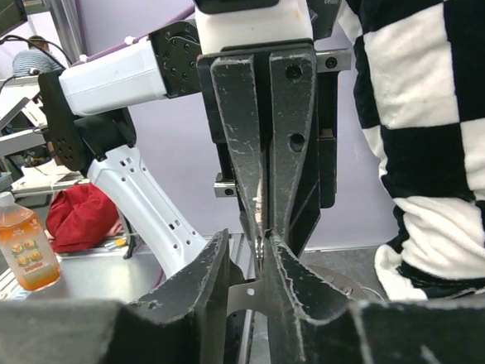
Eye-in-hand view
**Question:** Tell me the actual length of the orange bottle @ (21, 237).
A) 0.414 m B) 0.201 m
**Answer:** B)

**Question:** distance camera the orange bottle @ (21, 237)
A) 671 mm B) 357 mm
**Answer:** A)

